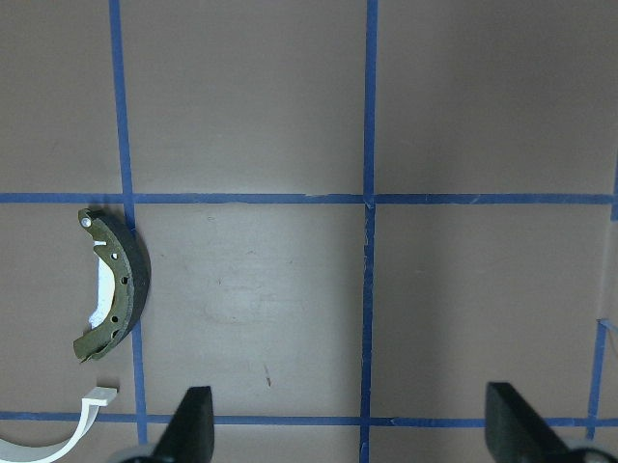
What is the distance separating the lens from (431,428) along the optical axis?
18.88 inches

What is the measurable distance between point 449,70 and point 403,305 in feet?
0.760

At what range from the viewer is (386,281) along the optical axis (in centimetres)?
45.3

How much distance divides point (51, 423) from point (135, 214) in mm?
256

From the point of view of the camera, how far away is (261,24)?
1.362 ft

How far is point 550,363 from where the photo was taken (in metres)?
0.464

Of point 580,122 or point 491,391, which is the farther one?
point 580,122

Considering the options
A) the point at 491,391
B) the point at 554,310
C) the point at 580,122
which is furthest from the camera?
the point at 554,310

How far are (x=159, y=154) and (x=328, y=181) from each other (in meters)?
0.167

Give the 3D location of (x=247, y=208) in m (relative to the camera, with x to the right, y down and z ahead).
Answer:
(-0.063, -0.024, 0.444)

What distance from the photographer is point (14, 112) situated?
1.422ft

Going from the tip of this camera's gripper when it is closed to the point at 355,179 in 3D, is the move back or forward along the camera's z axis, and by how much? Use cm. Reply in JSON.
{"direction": "forward", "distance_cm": 27.7}

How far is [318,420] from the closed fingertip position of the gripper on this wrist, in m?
0.351

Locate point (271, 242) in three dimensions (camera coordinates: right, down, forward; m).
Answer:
(-0.040, 0.009, 0.449)

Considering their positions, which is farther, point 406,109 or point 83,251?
point 83,251

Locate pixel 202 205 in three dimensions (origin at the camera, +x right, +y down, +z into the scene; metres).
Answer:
(-0.108, -0.027, 0.445)

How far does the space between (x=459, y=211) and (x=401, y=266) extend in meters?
0.078

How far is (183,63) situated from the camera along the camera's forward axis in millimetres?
422

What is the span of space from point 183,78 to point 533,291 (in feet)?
1.322

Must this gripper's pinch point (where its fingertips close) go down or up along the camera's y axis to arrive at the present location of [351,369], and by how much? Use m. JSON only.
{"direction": "down", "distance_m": 0.086}

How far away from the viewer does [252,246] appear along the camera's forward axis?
45.0 cm

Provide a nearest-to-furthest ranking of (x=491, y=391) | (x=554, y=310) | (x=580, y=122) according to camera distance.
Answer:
(x=491, y=391) → (x=580, y=122) → (x=554, y=310)

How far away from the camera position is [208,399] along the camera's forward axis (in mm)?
139

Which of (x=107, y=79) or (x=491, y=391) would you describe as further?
(x=107, y=79)

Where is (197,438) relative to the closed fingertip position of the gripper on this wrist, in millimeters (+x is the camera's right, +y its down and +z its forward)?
(-44, 0, -35)

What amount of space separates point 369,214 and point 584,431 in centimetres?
33.1

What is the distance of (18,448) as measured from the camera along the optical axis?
1.613ft
